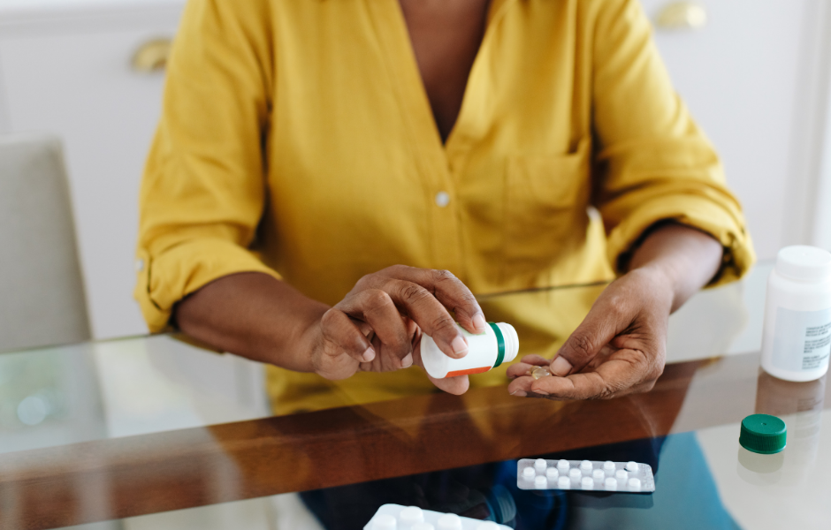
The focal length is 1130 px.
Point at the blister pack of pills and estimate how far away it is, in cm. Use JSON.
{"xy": [585, 476], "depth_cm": 80.8}
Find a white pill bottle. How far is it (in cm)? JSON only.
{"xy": [477, 352], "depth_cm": 79.7}
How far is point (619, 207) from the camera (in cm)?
114.8
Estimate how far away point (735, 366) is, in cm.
95.4
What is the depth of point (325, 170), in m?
1.072
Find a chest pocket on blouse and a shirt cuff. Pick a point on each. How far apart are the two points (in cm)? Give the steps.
Chest pocket on blouse: pixel (544, 210), depth ≈ 113.0 cm
Shirt cuff: pixel (186, 274), depth ≈ 100.2 cm
Gap in the image plane ≈ 33.8 cm
Depth gap = 113.0 − 100.2 = 12.8 cm
Total distance = √(gap in the image plane² + depth gap²) = √(33.8² + 12.8²) = 36.1 cm
